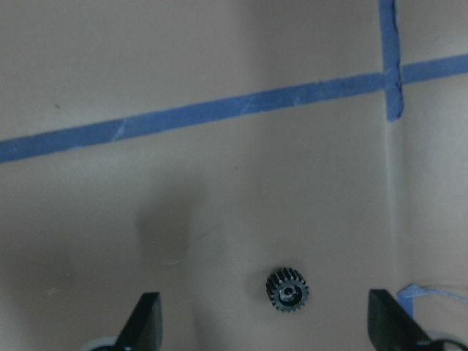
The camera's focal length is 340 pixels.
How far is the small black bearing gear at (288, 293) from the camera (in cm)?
18.6
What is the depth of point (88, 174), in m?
0.16
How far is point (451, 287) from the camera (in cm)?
20.8
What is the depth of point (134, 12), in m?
0.15
